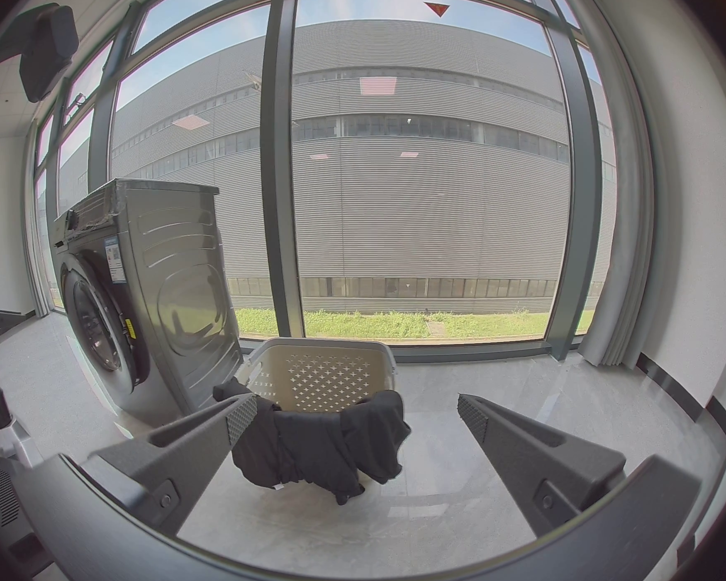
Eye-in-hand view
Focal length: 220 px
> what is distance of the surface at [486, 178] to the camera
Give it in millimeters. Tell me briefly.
In this image, the depth of the surface at [486, 178] is roughly 835 mm.
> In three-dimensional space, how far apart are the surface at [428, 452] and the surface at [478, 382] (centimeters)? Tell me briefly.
The surface at [428, 452] and the surface at [478, 382] are 44.8 cm apart.
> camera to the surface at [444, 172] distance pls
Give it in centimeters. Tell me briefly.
The distance between the lens and the surface at [444, 172] is 83.7 cm.
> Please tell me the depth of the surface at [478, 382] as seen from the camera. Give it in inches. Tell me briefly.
The distance between the lens and the surface at [478, 382] is 35.2 in.
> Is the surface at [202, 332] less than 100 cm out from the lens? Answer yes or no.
Yes
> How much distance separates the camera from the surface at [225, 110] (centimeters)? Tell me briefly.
The surface at [225, 110] appears at a camera distance of 72.5 cm.
